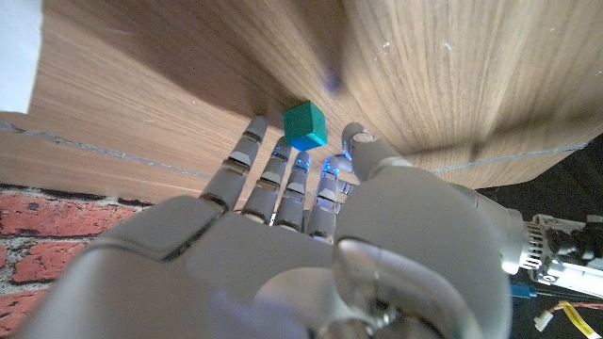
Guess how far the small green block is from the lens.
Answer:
About 6.3 in
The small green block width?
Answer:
About 1.3 in
